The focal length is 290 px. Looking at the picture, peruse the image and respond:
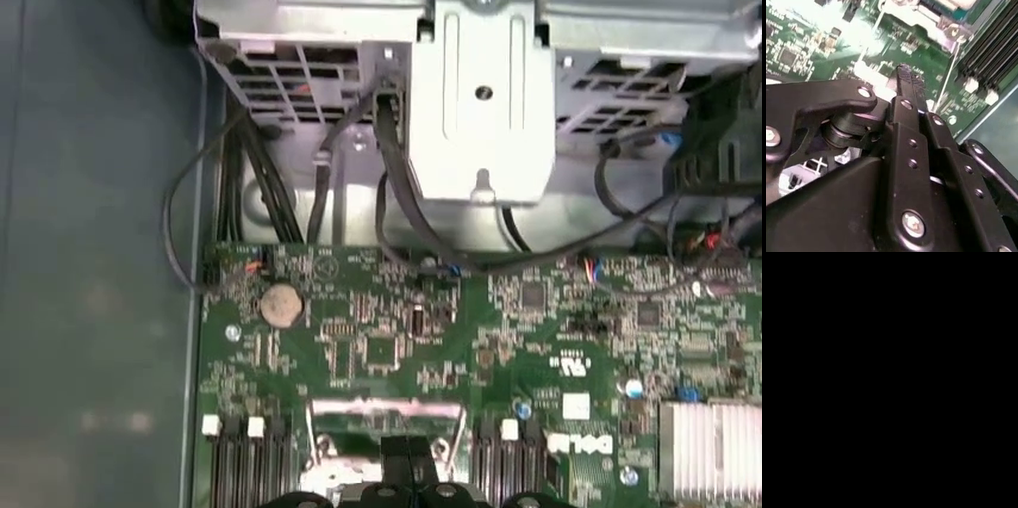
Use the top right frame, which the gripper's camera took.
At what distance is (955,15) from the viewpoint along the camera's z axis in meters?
0.194

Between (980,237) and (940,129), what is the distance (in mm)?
56

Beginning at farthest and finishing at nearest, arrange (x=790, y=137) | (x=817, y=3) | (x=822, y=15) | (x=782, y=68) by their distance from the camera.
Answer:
(x=782, y=68) > (x=822, y=15) > (x=817, y=3) > (x=790, y=137)

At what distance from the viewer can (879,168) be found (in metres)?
0.086

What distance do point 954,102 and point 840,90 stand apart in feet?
0.514

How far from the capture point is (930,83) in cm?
23.4

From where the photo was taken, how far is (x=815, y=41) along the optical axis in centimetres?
21.2

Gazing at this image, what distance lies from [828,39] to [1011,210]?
16.7cm

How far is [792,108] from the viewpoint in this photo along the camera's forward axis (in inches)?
3.27

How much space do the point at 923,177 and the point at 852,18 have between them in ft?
0.514

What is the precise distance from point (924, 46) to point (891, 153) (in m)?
0.149

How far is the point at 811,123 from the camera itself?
0.096m

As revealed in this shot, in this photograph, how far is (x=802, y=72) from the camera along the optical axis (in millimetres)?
228

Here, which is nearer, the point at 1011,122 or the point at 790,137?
the point at 790,137

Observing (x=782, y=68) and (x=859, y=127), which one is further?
(x=782, y=68)

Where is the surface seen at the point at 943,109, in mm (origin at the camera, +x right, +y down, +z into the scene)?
(44, -14, 249)

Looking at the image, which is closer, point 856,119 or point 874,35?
point 856,119

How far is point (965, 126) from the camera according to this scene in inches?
10.26

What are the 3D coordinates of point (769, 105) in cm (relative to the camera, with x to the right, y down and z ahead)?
(-3.5, -0.6, 7.9)

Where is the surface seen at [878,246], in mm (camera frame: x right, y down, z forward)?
(-3, 26, 63)

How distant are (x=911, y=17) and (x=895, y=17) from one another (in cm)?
1.6

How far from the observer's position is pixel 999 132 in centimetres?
22.5

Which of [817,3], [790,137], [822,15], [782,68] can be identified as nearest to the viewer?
[790,137]
